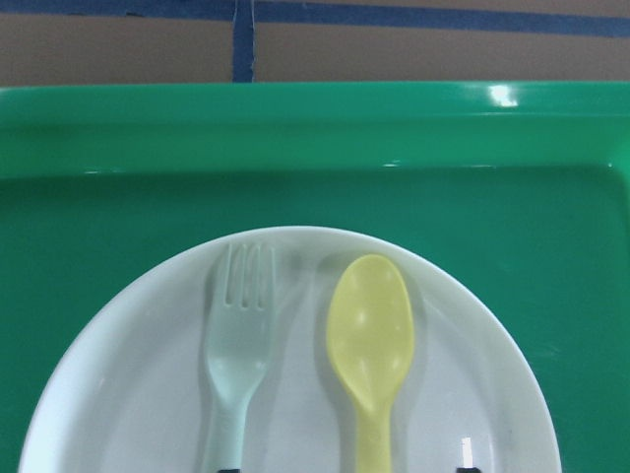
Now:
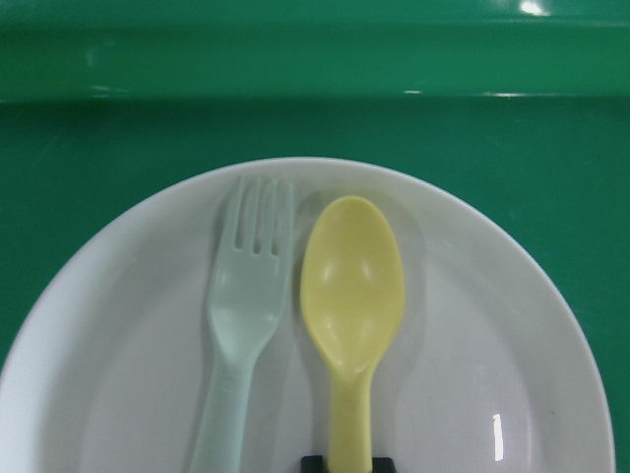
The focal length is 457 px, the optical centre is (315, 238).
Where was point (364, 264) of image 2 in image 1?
[379, 312]
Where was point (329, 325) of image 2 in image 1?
[351, 366]
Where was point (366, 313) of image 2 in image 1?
[382, 355]
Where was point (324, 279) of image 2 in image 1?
[345, 325]
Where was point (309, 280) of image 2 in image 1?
[333, 327]
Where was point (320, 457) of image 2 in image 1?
out of view
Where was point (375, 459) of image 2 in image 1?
out of view
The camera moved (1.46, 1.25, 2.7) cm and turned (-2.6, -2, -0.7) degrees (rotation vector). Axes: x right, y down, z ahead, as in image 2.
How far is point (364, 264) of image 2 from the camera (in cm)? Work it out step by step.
Same point in image 1: (379, 312)
Lens distortion: small
Without the rotation = (379, 312) rotated by (2.6, 2, 0.7) degrees = (394, 292)
Shift in x = 394 − 364 = 30 px
Pixels from centre = 394 − 315 = 79 px
Depth = (focal length × move right − pixels from centre × move ahead) / shift = (457 × 1.46 − 79 × 2.7) / 30 = (667.22 − 213.3) / 30 = 453.92 / 30 = 15.1 cm
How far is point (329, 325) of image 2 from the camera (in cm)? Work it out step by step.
Same point in image 1: (351, 366)
Lens distortion: small
Without the rotation = (351, 366) rotated by (2.6, 2, 0.7) degrees = (365, 345)
Shift in x = 365 − 329 = 36 px
Pixels from centre = 365 − 315 = 50 px
Depth = (focal length × move right − pixels from centre × move ahead) / shift = (457 × 1.46 − 50 × 2.7) / 36 = (667.22 − 135) / 36 = 532.22 / 36 = 14.8 cm
